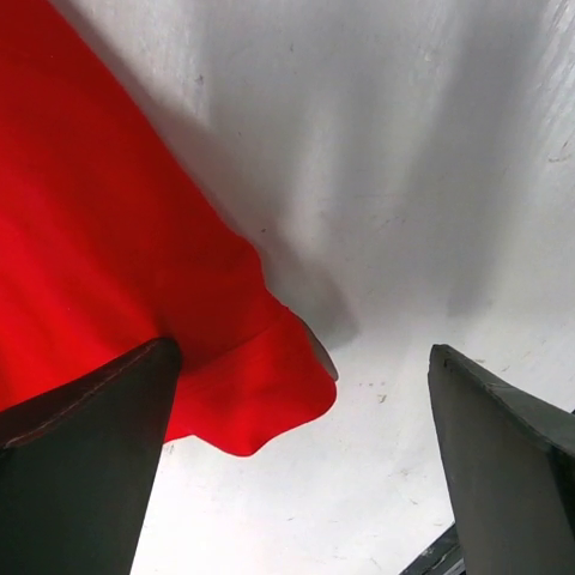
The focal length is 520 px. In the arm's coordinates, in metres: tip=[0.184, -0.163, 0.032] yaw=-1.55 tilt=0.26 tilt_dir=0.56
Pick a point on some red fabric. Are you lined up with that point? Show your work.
Red fabric: pixel (26, 246)
Spot straight below the gripper: (302, 343)
Gap right in the picture ≈ -0.079 m
Gap up in the picture ≈ 0.026 m
Picture right, in the arm's axes = (cos(yaw), sin(yaw)) = (cos(-1.55), sin(-1.55)) = (0.021, -1.000)
Picture up, in the arm's axes = (-sin(yaw), cos(yaw)) = (1.000, 0.021)
Move = gap right × picture right + gap up × picture up = -0.079 × (0.021, -1.000) + 0.026 × (1.000, 0.021) = (0.024, 0.080) m
New position = tip + move = (0.184, -0.163) + (0.024, 0.080) = (0.208, -0.083) m
Distance to move = √(0.024² + 0.080²) = 0.084 m
Lined up (within 0.02 m)? 0.084 ≥ 0.02, so no
